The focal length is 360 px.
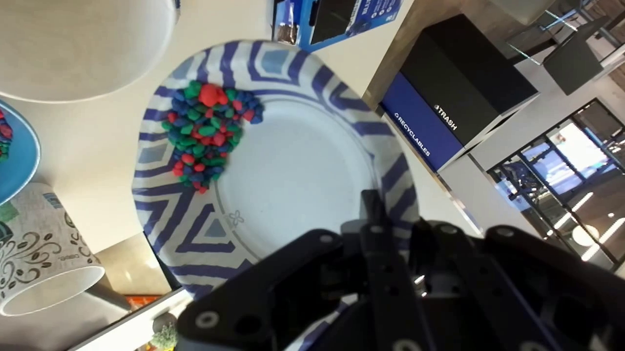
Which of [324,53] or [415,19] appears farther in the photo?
[415,19]

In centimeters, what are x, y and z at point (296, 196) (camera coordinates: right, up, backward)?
(-1.2, -1.2, -21.3)

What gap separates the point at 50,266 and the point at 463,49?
8.098ft

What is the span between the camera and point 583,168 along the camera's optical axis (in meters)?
4.09

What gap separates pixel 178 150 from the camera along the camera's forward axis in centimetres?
21.0

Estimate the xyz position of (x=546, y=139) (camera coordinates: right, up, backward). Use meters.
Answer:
(2.697, 0.435, -4.192)

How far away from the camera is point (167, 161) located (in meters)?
0.21

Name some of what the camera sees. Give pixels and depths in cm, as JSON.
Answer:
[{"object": "tilted patterned bowl", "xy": [298, 170], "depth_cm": 20.9}]

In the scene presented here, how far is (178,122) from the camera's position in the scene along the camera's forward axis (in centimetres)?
19.7

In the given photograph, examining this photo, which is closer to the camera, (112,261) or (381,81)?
(112,261)

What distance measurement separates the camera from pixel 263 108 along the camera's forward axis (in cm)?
20.3

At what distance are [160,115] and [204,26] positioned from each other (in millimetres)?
170

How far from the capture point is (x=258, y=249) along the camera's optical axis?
0.22m

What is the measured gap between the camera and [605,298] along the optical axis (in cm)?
9.1

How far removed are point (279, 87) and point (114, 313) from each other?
2.04m

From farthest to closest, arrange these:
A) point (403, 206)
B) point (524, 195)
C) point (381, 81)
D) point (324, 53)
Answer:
1. point (524, 195)
2. point (381, 81)
3. point (324, 53)
4. point (403, 206)

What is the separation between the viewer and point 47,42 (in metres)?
0.19

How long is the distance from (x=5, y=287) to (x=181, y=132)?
27.4cm
